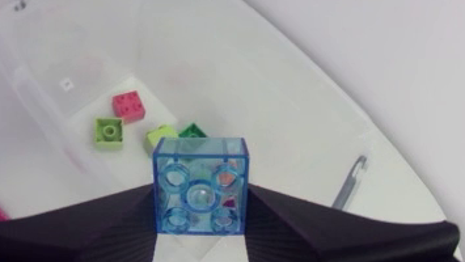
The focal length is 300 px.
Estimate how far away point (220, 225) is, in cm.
9.5
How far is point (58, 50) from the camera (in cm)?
25.0
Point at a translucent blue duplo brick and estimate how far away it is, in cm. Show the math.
Position in the image: (199, 186)
Edge pixels: (200, 138), (200, 235)
Size in the image = 235 - 138 = 97 px
Physical size ≈ 3.3 cm
Distance = focal length · physical size / size in the image = 300 · 3.3 / 97 = 10.2 cm
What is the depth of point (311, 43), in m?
0.523
